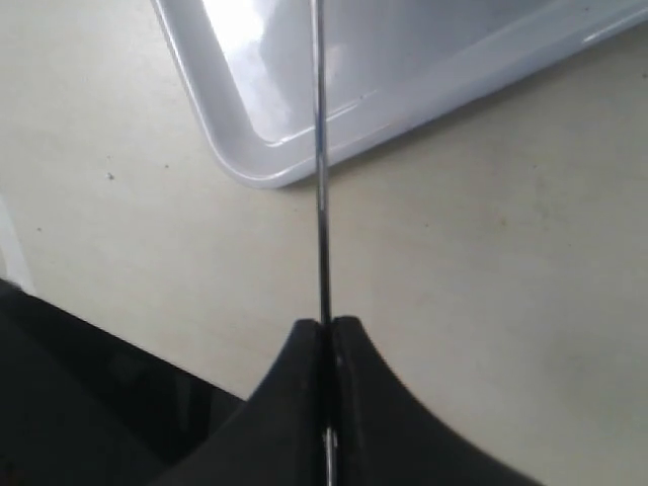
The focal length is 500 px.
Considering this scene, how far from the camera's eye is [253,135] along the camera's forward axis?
21.8 cm

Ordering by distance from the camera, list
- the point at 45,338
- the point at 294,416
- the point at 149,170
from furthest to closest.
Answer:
the point at 45,338 > the point at 149,170 > the point at 294,416

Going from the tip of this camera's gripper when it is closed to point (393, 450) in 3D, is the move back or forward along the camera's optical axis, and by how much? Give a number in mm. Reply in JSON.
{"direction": "back", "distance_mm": 54}

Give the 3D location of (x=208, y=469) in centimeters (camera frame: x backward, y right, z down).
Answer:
(-6.2, -1.4, 3.0)

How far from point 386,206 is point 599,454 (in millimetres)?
113

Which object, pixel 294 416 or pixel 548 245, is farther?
pixel 548 245

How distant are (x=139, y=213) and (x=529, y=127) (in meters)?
0.19

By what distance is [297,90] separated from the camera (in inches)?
8.10

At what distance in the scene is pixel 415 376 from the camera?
20.0 cm

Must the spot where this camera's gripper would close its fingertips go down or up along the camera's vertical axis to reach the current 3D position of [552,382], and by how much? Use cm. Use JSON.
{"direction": "down", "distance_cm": 2.2}

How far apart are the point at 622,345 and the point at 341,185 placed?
11.3 centimetres

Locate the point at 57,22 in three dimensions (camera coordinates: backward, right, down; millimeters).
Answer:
(-268, -141, -106)

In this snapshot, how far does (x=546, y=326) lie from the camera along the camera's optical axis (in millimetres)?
175

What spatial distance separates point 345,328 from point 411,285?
0.09 metres

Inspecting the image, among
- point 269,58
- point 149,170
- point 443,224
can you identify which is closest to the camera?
point 443,224

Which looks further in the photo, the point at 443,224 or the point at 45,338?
the point at 45,338

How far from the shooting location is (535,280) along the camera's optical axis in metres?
0.17

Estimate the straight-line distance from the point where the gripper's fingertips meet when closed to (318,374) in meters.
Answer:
0.03

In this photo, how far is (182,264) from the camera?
0.819 feet

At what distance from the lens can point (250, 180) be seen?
0.21 meters

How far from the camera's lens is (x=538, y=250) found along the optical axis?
0.17m

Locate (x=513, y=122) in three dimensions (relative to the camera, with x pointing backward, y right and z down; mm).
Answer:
(-170, 65, -34)

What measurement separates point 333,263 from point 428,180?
0.05 m

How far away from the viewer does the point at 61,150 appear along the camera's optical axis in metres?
0.28

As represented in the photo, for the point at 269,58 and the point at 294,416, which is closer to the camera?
the point at 294,416

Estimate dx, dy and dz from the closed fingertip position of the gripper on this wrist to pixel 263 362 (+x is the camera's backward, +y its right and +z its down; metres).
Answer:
(-0.114, -0.029, 0.032)

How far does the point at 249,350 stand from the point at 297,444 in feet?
0.57
